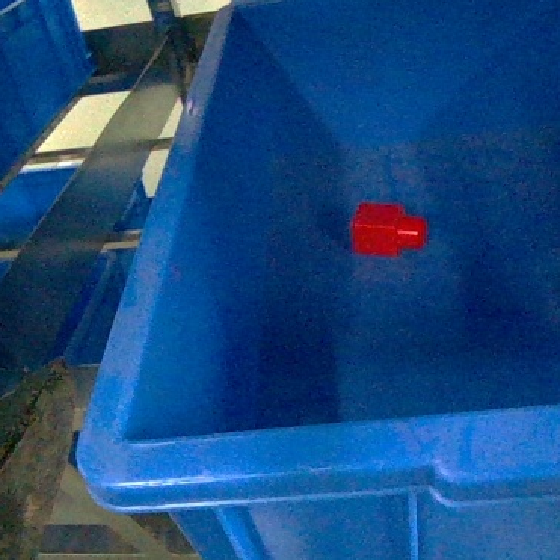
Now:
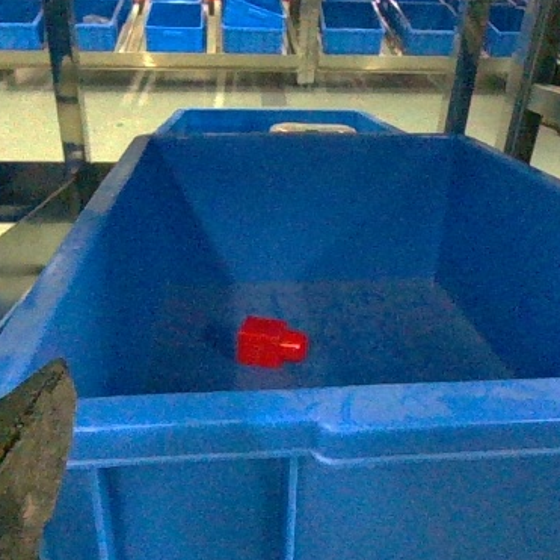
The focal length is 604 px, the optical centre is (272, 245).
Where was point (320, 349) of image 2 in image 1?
[440, 230]
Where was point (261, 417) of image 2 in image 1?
[374, 460]
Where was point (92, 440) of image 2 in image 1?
[206, 487]
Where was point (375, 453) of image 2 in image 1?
[500, 496]
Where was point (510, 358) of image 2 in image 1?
out of view
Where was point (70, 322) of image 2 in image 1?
[175, 296]
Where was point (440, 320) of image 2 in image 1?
out of view
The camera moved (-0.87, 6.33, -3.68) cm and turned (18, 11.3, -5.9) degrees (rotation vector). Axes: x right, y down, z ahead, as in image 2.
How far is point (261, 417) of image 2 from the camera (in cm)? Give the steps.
In image 1: (374, 460)
Lens distortion: small
Without the rotation = (374, 460) rotated by (-18, -11.3, 5.9) degrees = (223, 711)
Parallax in y = 711 - 417 = 294 px
Pixels from centre = 711 - 245 = 466 px
Depth = (focal length * move down - pixels from centre * move ahead) / parallax = (604 * 6.33 - 466 * (-3.68)) / 294 = (3823.32 - (-1714.88)) / 294 = 5538.2 / 294 = 18.8 cm
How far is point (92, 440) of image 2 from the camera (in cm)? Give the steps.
In image 1: (206, 487)
Lens distortion: small
Without the rotation = (206, 487) rotated by (-18, -11.3, 5.9) degrees = (8, 753)
Parallax in y = 753 - 440 = 313 px
Pixels from centre = 753 - 245 = 508 px
Depth = (focal length * move down - pixels from centre * move ahead) / parallax = (604 * 6.33 - 508 * (-3.68)) / 313 = (3823.32 - (-1869.44)) / 313 = 5692.76 / 313 = 18.2 cm
